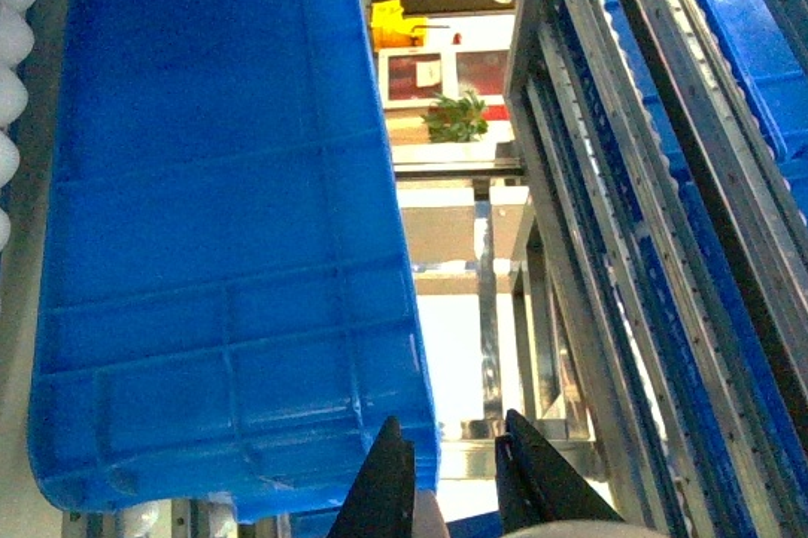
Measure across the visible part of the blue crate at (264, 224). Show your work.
Actual span: about 15.1 cm
Endpoints: (48, 224), (400, 224)
Apparent span = 400 - 48 = 352 px
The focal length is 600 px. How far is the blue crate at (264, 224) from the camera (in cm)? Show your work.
Depth = focal length * actual span / apparent span = 600 * 15.1 / 352 = 25.7 cm
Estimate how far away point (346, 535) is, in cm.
7.3
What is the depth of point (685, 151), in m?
0.68
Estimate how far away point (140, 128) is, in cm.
27.7
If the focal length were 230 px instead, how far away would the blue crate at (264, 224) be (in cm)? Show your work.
Depth = focal length * actual span / apparent span = 230 * 15.1 / 352 = 9.9 cm
